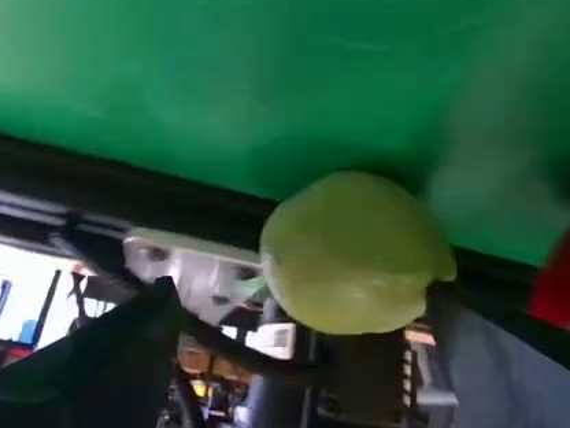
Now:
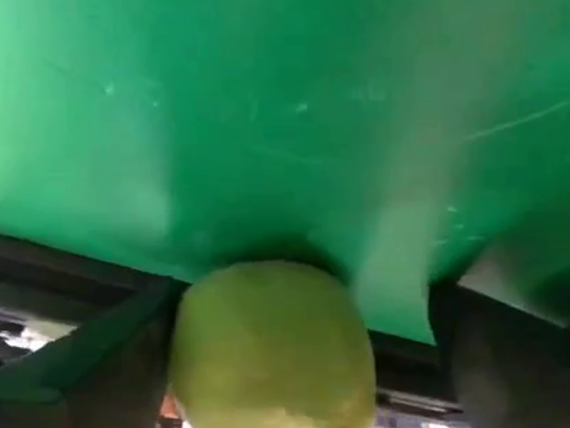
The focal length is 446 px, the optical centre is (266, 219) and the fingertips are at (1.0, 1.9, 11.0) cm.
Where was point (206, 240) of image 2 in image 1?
[292, 154]
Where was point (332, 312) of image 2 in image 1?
[392, 199]
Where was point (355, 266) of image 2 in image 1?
[428, 173]
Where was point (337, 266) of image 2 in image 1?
[404, 172]
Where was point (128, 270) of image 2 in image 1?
[224, 191]
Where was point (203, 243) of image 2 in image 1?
[290, 157]
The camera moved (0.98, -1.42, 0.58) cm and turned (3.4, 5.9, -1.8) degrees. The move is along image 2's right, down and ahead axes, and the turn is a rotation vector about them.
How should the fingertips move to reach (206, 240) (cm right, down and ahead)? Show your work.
Match in image 1: (292, 154)
Lens distortion: small
Without the rotation = (292, 154) rotated by (-3.4, -5.9, 1.8) degrees = (248, 181)
Parallax in y = 181 - 240 = -59 px
Pixels from centre = 181 - 219 = -38 px
Depth = (focal length × move down - pixels from centre × move ahead) / parallax = (446 × (-1.42) - (-38) × 0.58) / (-59) = (-633.32 - (-22.04)) / (-59) = -611.28 / (-59) = 10.4 cm
Right of the camera = (x - centre x) × depth / focal length = (206 - 266) × 10.4 / 446 = -1.4 cm
Down from the camera = (y - centre y) × depth / focal length = (240 - 219) × 10.4 / 446 = 0.5 cm
From the fingertips = (right, down, depth) - fingertips = (-1.4, 0.5, 10.4) - (1.0, 1.9, 11.0) = (-2.4, -1.4, -0.6) cm
Between the fingers? maybe
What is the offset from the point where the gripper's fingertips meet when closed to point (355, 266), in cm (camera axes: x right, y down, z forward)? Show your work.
Match in image 1: (428, 173)
Lens distortion: small
Without the rotation = (428, 173) rotated by (-3.4, -5.9, 1.8) degrees = (378, 205)
Parallax in y = 205 - 266 = -61 px
Pixels from centre = 205 - 219 = -14 px
Depth = (focal length × move down - pixels from centre × move ahead) / parallax = (446 × (-1.42) - (-14) × 0.58) / (-61) = (-633.32 - (-8.12)) / (-61) = -625.2 / (-61) = 10.2 cm
Right of the camera = (x - centre x) × depth / focal length = (355 - 266) × 10.2 / 446 = 2.0 cm
Down from the camera = (y - centre y) × depth / focal length = (266 - 219) × 10.2 / 446 = 1.1 cm
From the fingertips = (right, down, depth) - fingertips = (2.0, 1.1, 10.2) - (1.0, 1.9, 11.0) = (1.0, -0.8, -0.8) cm
Between the fingers? maybe
